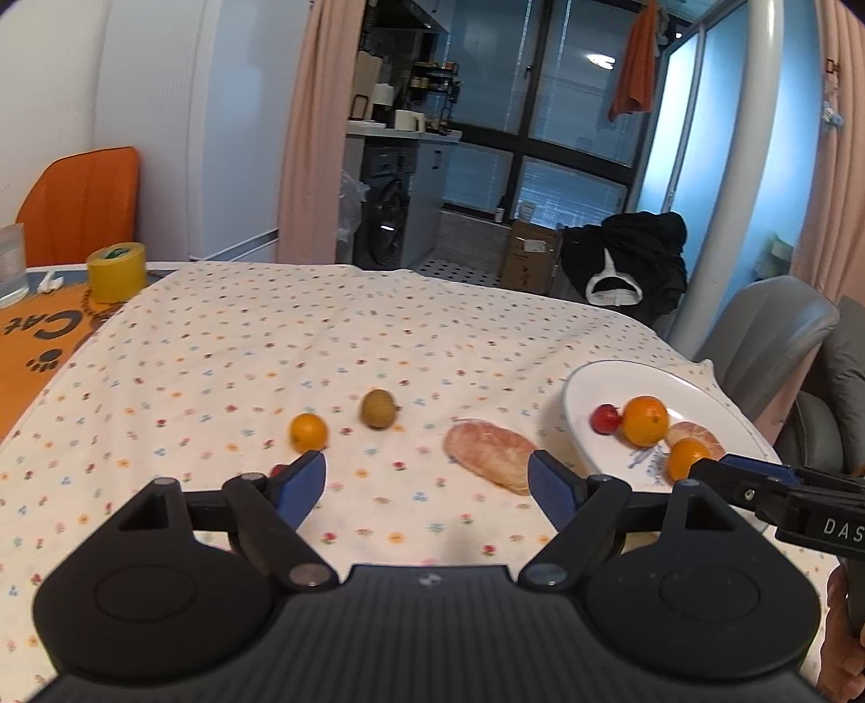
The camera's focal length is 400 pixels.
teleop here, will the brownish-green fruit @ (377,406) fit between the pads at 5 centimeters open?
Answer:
yes
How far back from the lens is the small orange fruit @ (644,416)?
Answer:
28.5 centimeters
